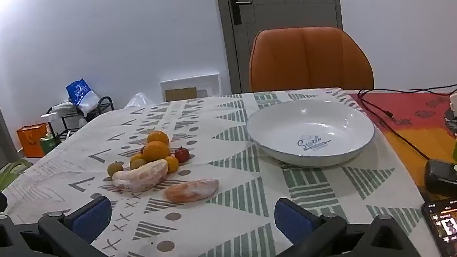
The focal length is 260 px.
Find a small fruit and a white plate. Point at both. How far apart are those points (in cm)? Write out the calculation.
Small fruit: pixel (156, 150), depth ≈ 39.1 cm
White plate: pixel (304, 133), depth ≈ 40.3 cm
Difference in the image plane ≈ 24.6 cm
Depth difference = 40.3 - 39.1 = 1.2 cm
Total distance = √(difference in the image plane² + depth difference²) = √(24.6² + 1.2²) = 24.6 cm
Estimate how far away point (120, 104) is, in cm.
210.6
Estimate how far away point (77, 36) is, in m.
1.909
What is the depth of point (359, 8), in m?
1.149
